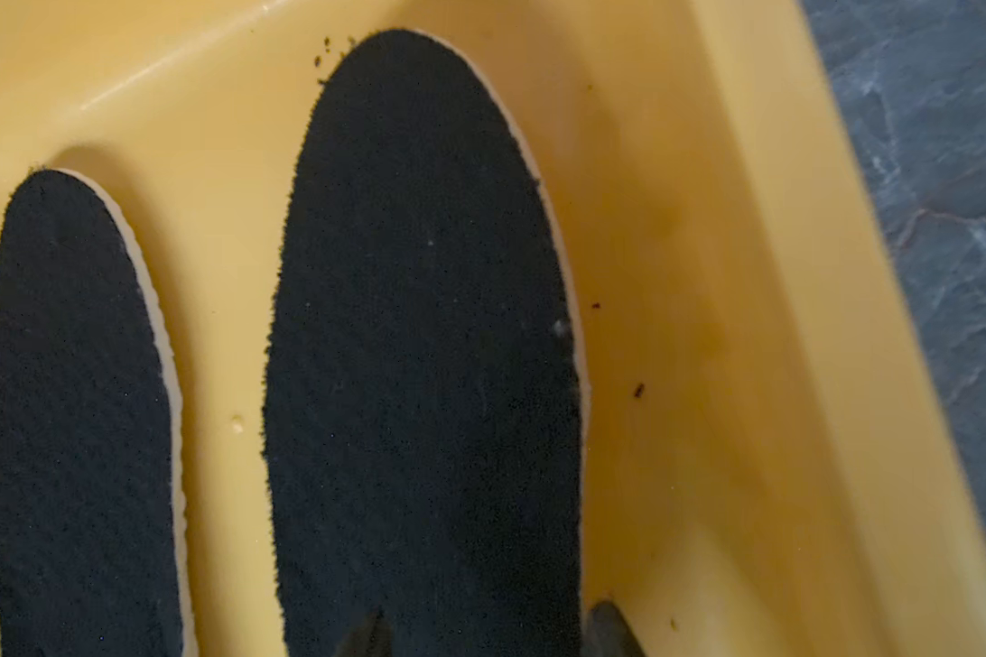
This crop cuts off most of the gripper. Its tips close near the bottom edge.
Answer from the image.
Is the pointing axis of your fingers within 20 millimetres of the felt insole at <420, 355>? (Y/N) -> N
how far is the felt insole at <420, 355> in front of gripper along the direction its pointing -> Roughly 1.3 inches.
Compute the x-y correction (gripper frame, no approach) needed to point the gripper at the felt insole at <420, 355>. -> 0.4 inches left / 1.1 inches up.
